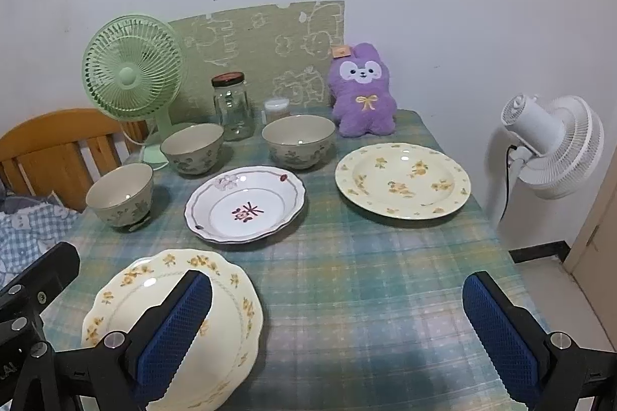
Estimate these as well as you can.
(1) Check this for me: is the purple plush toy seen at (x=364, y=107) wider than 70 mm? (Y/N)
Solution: Y.
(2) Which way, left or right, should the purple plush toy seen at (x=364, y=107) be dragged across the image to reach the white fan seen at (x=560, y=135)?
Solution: Right.
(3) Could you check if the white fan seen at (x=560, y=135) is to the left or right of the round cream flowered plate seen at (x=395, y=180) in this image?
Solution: Right.
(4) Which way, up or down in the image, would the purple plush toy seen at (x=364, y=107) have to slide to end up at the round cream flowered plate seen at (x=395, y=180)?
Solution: Down.
